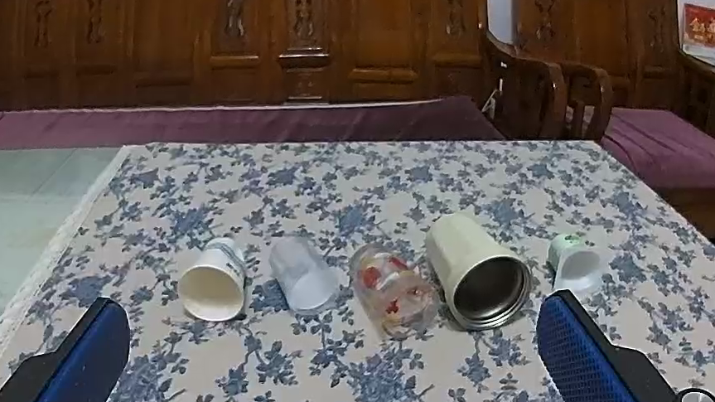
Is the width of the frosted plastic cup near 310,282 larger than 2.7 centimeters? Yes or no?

yes

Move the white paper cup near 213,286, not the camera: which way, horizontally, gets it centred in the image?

right

